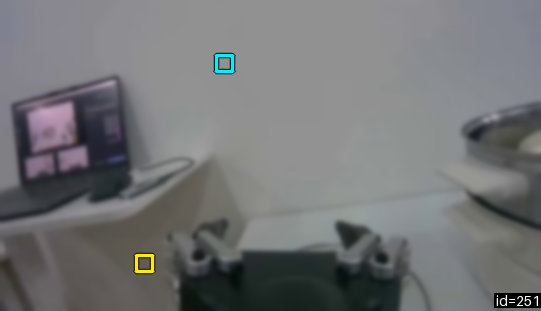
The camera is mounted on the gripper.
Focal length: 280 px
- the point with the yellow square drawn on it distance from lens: 88.6 centimetres
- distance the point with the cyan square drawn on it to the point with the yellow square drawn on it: 67.1 centimetres
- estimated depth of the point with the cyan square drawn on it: 69.5 centimetres
